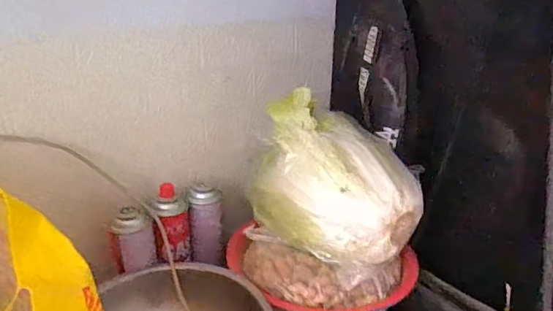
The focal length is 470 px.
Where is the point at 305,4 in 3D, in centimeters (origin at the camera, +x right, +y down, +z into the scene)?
(5.2, -27.1, 84.3)

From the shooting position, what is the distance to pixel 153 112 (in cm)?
80.0

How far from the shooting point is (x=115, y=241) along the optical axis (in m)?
0.720

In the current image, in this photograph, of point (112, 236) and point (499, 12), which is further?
point (112, 236)

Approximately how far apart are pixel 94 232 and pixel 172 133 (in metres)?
0.211

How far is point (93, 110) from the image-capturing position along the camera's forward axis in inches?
29.52

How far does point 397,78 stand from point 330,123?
0.137 m

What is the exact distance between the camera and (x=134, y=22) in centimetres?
73.9

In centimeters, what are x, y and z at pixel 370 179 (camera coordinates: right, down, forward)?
(12.7, 3.3, 64.2)

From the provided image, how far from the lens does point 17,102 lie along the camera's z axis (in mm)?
675

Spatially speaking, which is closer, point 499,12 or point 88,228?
point 499,12

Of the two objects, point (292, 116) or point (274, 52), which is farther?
point (274, 52)

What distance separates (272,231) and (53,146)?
1.189ft

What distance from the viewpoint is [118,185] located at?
0.798 metres

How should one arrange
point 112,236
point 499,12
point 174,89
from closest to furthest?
point 499,12 → point 112,236 → point 174,89

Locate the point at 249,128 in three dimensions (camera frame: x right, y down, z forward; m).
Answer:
(-0.050, -0.050, 0.881)

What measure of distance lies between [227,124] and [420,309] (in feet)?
1.501

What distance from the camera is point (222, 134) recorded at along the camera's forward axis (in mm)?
864

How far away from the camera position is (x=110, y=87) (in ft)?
2.478

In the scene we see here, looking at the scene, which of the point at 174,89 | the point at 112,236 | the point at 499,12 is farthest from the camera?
the point at 174,89

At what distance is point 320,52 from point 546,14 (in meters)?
0.389

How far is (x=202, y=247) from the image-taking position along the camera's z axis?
80.6 centimetres

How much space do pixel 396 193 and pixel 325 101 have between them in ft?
1.083
